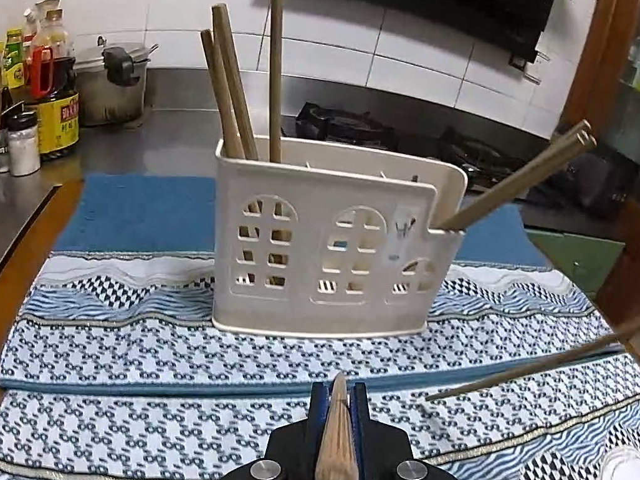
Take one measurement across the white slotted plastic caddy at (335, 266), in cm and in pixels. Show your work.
Real size ≈ 15.5 cm
Edge pixels: (331, 336), (342, 145)
Size in the image = √((342 − 331)² + (336 − 145)²) = 191 px
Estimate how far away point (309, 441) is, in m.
0.091
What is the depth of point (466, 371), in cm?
32.5
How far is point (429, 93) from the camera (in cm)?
109.4
